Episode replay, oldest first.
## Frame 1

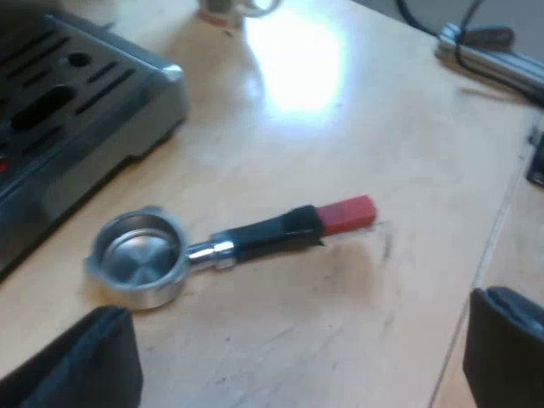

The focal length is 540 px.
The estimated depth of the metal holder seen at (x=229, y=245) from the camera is thirty-seven centimetres.
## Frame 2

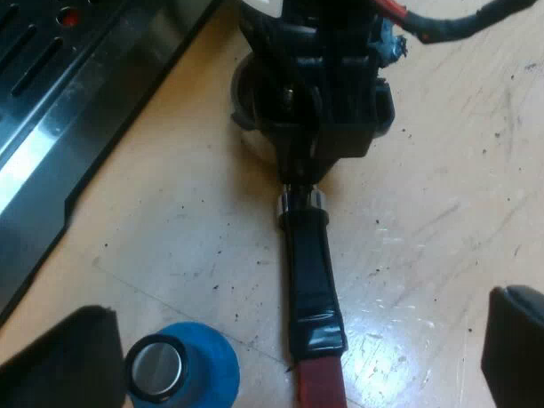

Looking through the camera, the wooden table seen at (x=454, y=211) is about twenty-nine centimetres away.
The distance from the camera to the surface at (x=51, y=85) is twenty-six centimetres.
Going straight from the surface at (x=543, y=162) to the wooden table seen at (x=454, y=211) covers six centimetres.
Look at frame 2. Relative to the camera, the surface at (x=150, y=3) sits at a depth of twenty-eight centimetres.
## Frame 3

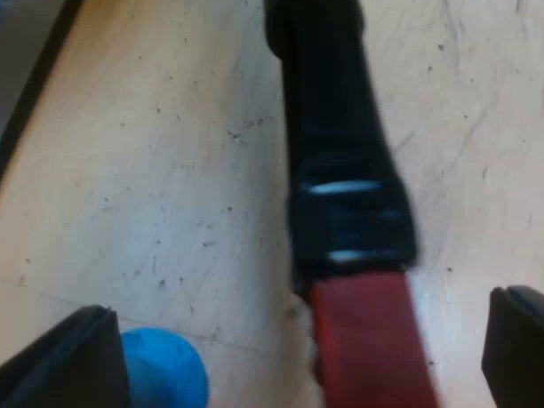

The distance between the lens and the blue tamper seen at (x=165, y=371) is twenty-one centimetres.
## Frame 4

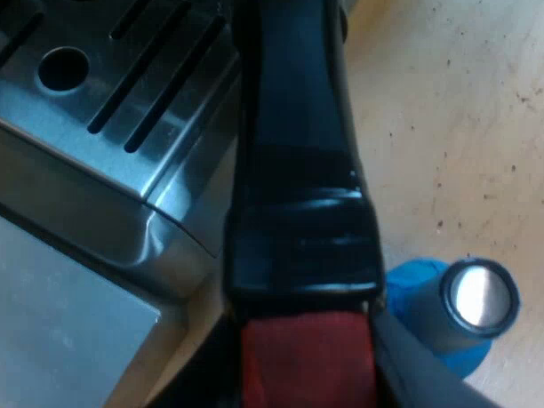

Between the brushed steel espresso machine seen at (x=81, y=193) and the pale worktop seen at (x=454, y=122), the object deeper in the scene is the pale worktop.
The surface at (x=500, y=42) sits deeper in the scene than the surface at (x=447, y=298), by eleven centimetres.
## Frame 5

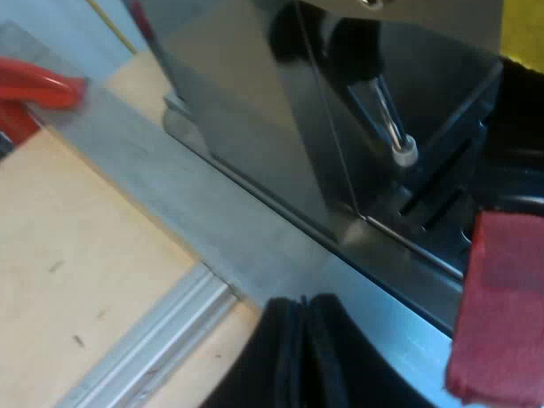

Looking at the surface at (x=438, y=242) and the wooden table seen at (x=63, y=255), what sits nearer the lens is the surface at (x=438, y=242).
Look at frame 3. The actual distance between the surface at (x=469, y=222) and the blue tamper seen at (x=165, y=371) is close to fifteen centimetres.
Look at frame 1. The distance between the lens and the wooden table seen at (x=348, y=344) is thirty-six centimetres.
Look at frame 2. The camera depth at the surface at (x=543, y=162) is thirty centimetres.
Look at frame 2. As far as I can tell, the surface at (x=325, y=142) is twenty centimetres from the camera.
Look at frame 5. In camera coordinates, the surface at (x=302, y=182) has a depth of twenty-nine centimetres.
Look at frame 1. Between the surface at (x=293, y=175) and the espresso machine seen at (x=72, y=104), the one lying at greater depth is the surface at (x=293, y=175).
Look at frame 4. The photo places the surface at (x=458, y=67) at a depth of twenty-seven centimetres.
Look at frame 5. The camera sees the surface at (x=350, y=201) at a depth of thirty centimetres.
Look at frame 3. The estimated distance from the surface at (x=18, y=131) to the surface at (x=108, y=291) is nine centimetres.
